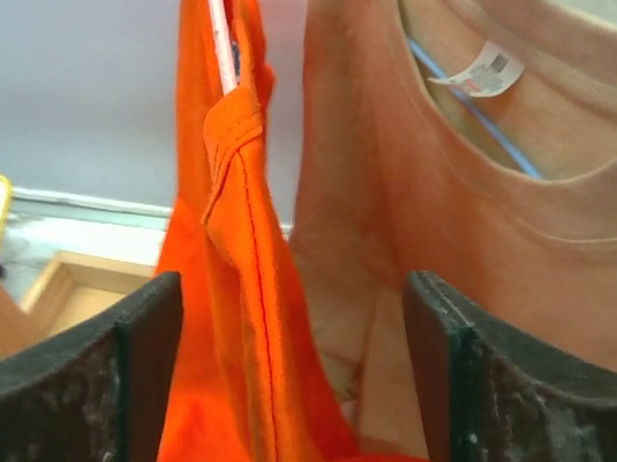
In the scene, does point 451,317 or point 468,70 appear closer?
point 451,317

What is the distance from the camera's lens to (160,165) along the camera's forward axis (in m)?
0.667

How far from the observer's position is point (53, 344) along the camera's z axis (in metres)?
0.095

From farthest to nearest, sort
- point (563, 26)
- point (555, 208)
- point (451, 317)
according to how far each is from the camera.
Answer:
point (555, 208) → point (563, 26) → point (451, 317)

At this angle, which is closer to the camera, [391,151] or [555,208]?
[555,208]

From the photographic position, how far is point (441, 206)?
1.050ft

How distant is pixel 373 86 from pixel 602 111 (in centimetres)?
19.9

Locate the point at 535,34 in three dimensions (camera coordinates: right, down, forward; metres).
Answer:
(0.079, -0.068, 0.180)

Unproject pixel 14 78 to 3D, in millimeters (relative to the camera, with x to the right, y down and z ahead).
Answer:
(-338, -175, 604)

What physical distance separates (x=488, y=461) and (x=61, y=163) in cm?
72.2

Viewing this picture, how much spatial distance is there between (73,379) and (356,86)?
0.326 metres

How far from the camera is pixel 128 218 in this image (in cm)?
71.3

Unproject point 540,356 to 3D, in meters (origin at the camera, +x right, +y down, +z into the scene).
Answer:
(0.038, 0.020, 0.086)

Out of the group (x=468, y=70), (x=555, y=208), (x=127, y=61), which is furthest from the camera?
(x=127, y=61)

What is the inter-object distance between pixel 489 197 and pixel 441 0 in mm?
91

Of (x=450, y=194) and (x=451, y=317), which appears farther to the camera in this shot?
(x=450, y=194)

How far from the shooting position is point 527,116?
0.652 ft

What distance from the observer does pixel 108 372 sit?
3.73 inches

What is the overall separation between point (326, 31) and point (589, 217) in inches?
9.52

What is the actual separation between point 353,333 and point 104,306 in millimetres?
292

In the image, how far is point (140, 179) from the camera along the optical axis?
0.696 meters

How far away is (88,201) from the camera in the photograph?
73.1 cm

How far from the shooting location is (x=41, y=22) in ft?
1.774
